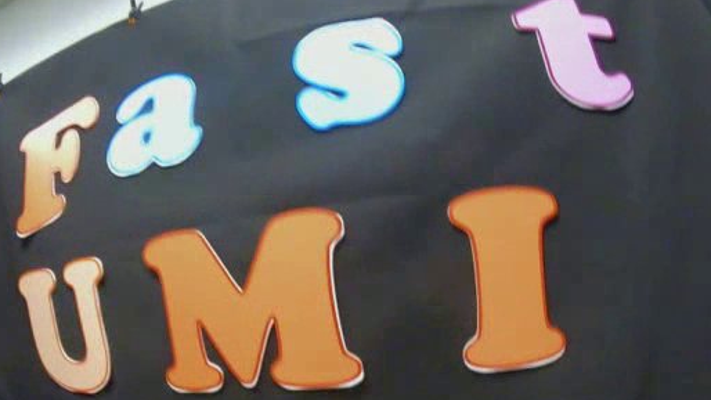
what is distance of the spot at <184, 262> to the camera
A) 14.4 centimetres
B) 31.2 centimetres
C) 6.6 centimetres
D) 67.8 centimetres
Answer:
D)
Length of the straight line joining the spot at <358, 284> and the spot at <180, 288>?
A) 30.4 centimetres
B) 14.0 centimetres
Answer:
A)
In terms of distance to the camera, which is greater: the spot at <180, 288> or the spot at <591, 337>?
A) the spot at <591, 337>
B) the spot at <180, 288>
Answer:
B)
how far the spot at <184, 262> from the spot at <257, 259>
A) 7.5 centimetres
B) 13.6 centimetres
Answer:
B)
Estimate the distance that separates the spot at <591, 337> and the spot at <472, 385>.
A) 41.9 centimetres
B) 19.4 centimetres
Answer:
B)
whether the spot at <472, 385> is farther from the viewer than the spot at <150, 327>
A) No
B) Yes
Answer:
A)
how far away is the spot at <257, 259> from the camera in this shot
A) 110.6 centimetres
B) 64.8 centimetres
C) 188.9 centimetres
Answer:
B)
